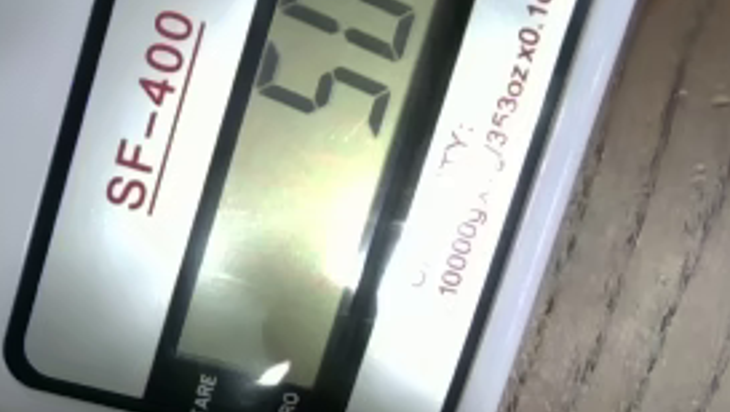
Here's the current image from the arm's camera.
[request] 0.18 m: is the spot at pixel (x=496, y=220) farther than that from the camera? (Y/N)
[reply] N
[request] camera to the spot at pixel (x=356, y=279) distance pls
In m, please.
[reply] 0.107
[request] How far do you reckon the spot at pixel (x=356, y=279) is from the spot at pixel (x=496, y=220)? In m, please.
[reply] 0.019
[request] Depth reading at the spot at pixel (x=231, y=343)? In m, please.
[reply] 0.102
[request] The spot at pixel (x=244, y=135) closer than 0.05 m to the lens? (Y/N)
[reply] N
[request] Estimate how far from the lens the spot at pixel (x=517, y=290) is. In m, please.
[reply] 0.114
[request] Find the distance between the spot at pixel (x=156, y=314) and the camera. In m, please.
[reply] 0.098
[request] How far from the camera would you say the spot at pixel (x=217, y=346) is? In m, please.
[reply] 0.101
